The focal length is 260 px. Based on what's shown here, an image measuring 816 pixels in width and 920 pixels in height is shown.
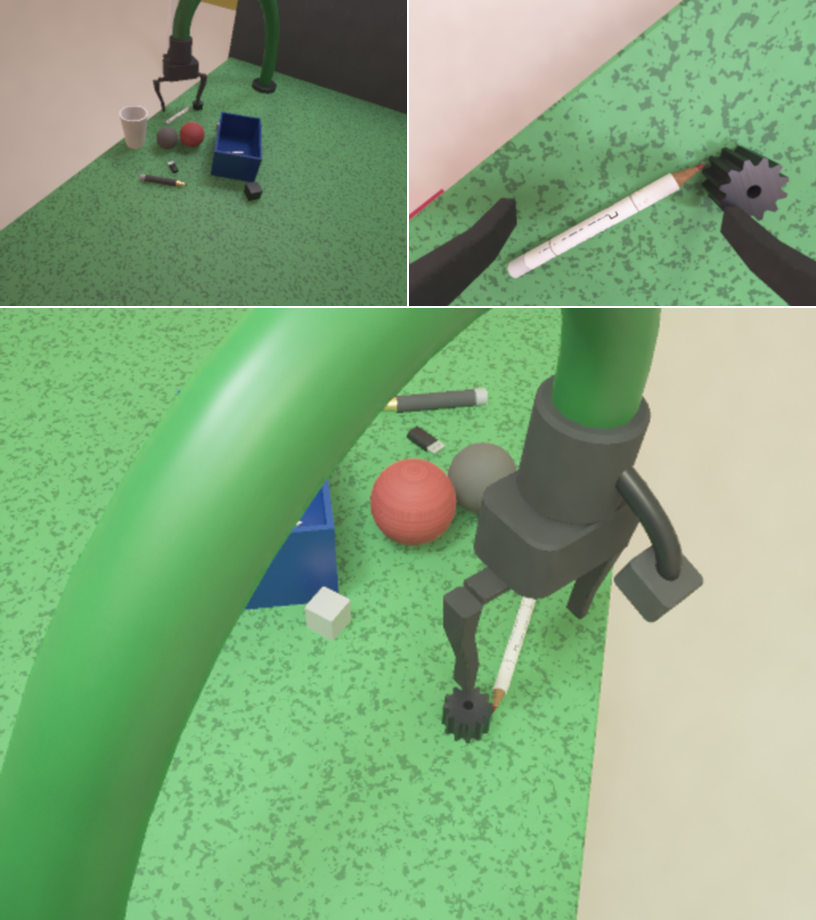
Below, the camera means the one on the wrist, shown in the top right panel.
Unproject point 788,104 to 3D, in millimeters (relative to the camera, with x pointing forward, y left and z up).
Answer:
(138, -88, 24)

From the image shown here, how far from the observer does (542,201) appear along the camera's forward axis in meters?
0.143

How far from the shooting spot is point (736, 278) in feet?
0.556

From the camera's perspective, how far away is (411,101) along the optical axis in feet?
3.093

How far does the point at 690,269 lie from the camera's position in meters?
0.165

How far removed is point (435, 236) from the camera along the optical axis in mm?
144

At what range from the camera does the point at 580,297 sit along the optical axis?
0.165 meters

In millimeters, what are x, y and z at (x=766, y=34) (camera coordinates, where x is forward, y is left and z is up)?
(127, -71, 55)

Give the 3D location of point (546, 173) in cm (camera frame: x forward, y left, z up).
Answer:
(13.9, 3.6, -1.1)

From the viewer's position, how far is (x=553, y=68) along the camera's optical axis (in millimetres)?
952

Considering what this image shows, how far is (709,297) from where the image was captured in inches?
6.79

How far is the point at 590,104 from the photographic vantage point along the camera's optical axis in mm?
130
